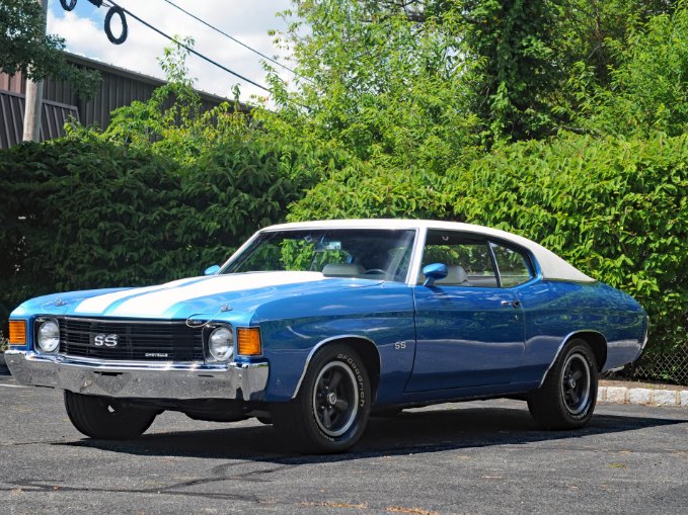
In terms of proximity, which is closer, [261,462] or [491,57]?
[261,462]

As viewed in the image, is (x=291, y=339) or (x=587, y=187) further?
(x=587, y=187)

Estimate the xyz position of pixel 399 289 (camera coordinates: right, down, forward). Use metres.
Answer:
(0.39, 0.22, 8.47)

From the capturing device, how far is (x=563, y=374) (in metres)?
9.90

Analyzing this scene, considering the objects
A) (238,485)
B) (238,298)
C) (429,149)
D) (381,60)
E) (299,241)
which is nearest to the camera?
(238,485)

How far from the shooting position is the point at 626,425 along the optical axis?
10.3m

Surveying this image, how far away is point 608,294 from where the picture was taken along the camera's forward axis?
10416 millimetres

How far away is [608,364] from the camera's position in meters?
10.4

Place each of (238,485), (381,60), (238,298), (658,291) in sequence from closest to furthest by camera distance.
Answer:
(238,485), (238,298), (658,291), (381,60)

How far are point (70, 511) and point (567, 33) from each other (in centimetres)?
2789

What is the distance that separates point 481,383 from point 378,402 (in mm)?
1116

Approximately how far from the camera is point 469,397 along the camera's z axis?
907 centimetres

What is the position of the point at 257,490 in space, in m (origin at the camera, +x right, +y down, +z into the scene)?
(-0.45, 1.21, 6.34)

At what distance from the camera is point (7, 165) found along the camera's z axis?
1757cm

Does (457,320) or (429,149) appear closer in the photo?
(457,320)

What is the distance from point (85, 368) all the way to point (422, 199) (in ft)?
24.5

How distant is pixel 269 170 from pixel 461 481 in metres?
10.0

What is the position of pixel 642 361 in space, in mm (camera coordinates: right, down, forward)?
(3418, 1193, 13968)

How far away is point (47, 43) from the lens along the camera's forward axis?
754 inches

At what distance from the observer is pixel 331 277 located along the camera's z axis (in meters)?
8.77

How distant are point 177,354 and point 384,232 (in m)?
2.11

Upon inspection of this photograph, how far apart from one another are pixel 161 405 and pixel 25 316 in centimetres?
132

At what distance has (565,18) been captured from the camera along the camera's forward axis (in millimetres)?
33204
